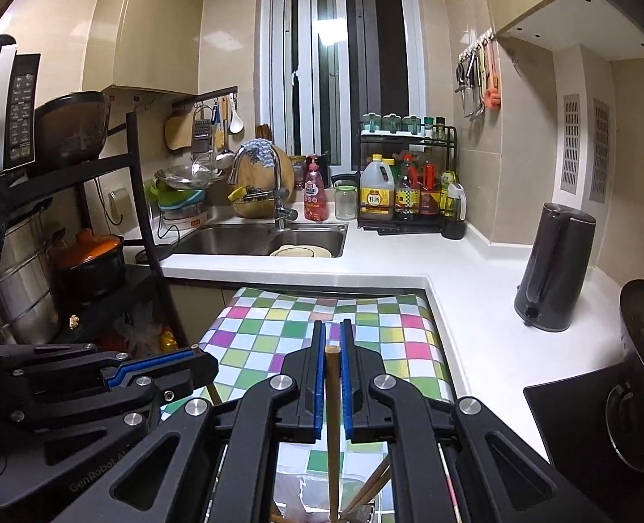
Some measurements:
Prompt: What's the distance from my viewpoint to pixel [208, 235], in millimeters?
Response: It's about 1197 mm away.

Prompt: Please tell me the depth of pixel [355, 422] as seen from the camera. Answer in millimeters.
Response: 66 mm or so.

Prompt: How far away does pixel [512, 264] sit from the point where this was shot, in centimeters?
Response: 71 cm, roughly.

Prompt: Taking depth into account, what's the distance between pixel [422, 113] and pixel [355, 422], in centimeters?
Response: Around 131 cm.

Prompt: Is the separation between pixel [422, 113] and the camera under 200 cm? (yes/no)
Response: Yes.

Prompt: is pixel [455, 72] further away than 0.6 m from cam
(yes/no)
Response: Yes.

